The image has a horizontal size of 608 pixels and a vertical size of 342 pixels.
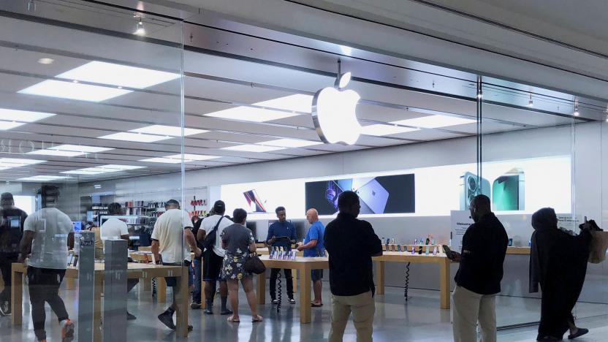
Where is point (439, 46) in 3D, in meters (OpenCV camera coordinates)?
(1.33, -1.23, 6.63)

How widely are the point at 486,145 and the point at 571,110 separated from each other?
1.74m

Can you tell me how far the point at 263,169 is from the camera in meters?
17.4

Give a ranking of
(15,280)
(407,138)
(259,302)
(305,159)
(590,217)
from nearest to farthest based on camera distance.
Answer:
(15,280), (590,217), (259,302), (407,138), (305,159)

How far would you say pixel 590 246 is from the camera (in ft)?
26.3

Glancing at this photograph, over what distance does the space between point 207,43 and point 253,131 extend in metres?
6.05

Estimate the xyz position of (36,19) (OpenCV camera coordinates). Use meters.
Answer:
(-1.91, -1.09, 4.82)

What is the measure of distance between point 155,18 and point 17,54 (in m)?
1.05

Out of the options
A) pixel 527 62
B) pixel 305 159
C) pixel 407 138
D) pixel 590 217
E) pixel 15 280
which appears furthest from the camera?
pixel 305 159

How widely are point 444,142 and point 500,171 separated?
224 inches

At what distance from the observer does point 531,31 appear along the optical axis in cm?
704

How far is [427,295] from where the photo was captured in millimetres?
12320

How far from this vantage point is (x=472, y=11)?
6.44 m

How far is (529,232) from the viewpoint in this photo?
8.09 meters

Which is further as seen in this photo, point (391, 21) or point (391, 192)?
point (391, 192)

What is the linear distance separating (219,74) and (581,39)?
4.13 meters

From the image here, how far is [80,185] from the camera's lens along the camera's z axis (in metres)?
5.18

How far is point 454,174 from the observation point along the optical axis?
44.8 ft

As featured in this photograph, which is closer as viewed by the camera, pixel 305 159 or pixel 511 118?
pixel 511 118

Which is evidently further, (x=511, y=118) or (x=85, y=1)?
(x=511, y=118)

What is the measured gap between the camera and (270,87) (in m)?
8.48

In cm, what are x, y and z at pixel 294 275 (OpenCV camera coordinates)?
(-18, 187, 1201)

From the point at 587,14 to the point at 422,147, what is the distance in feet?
23.6
